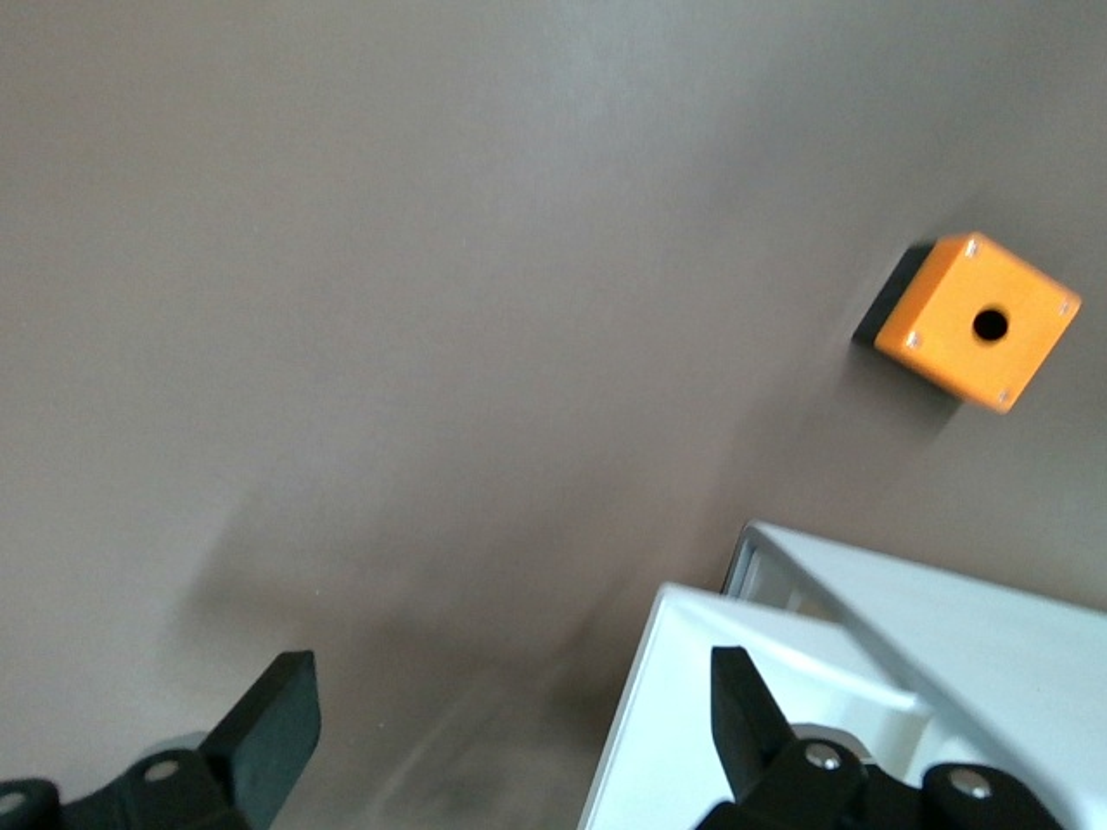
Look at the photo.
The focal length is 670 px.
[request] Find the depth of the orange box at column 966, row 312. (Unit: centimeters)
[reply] roughly 37.3 centimeters
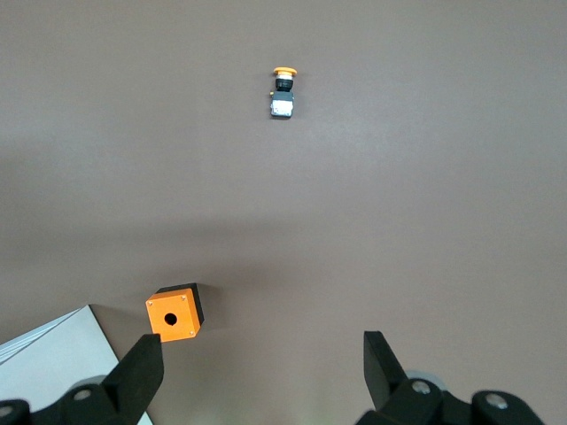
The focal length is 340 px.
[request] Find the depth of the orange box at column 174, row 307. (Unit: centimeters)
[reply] roughly 57.9 centimeters
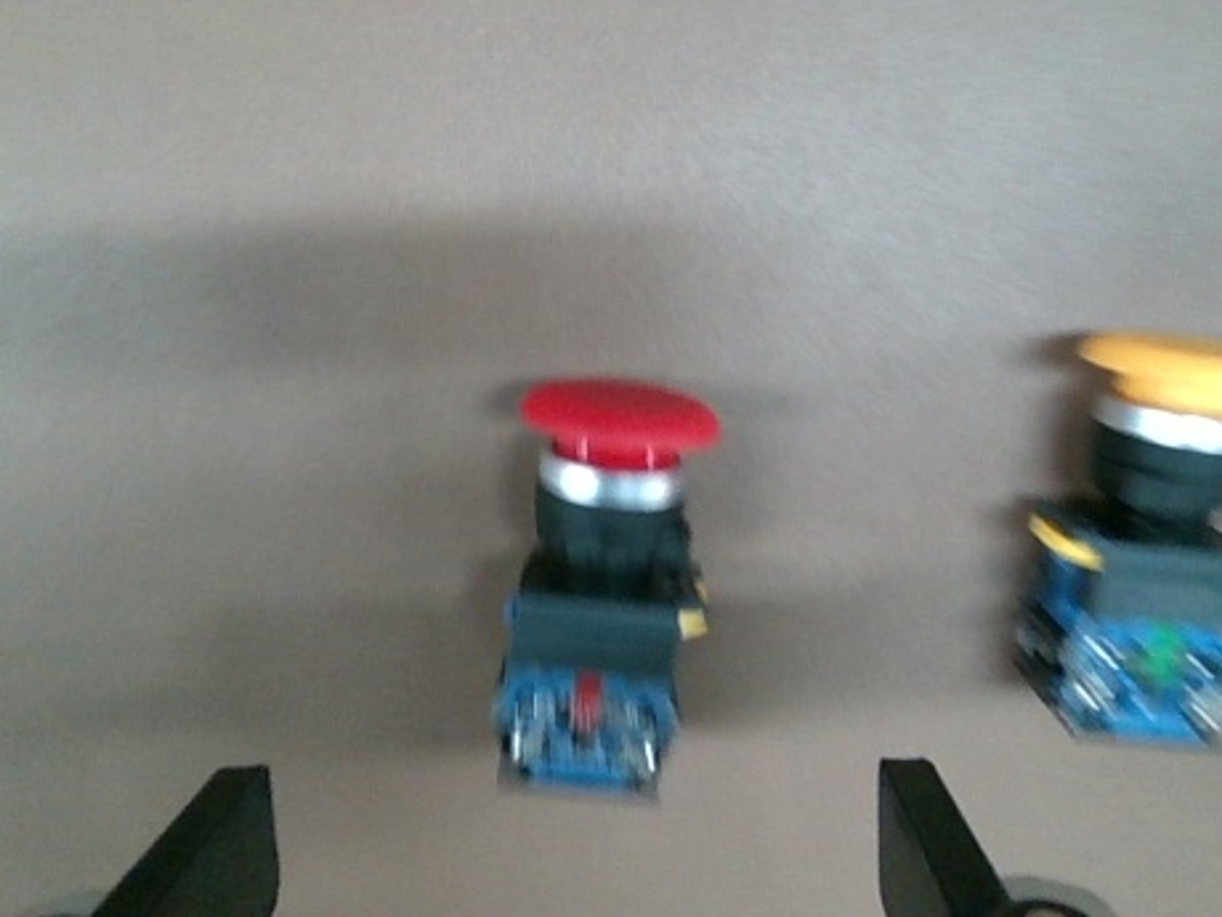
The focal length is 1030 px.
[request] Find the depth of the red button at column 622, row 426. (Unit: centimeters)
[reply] roughly 19.0 centimeters
